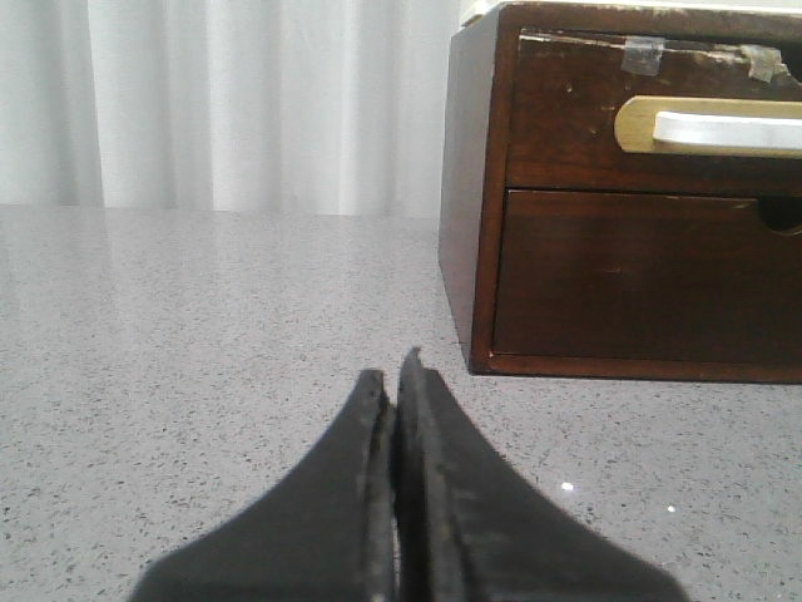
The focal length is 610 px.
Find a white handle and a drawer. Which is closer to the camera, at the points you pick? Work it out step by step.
White handle: at (681, 128), depth ~ 30.6 cm
Drawer: at (622, 276), depth ~ 35.6 cm
Depths: 30.6 < 35.6
Answer: white handle
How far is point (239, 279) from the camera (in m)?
0.539
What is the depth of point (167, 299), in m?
0.486
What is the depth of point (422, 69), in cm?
73.9
